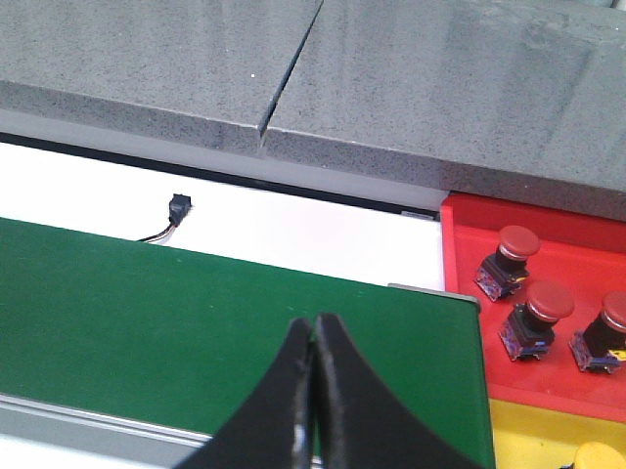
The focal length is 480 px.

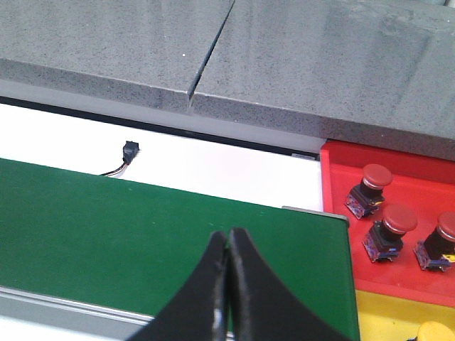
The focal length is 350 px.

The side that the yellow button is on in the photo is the right.
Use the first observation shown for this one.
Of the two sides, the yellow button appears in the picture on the right.
